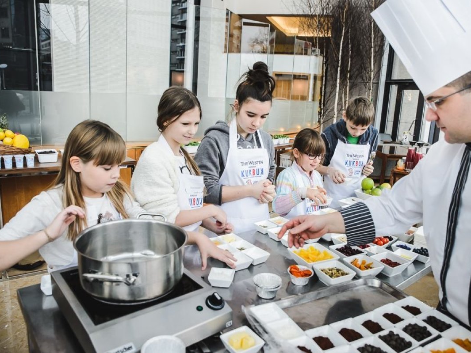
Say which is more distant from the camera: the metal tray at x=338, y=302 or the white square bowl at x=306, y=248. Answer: the white square bowl
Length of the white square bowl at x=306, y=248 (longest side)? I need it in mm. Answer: 151 millimetres
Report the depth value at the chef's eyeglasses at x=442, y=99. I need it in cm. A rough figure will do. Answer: 112 centimetres
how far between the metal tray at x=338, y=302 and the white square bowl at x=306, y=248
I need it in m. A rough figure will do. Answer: 0.35 metres
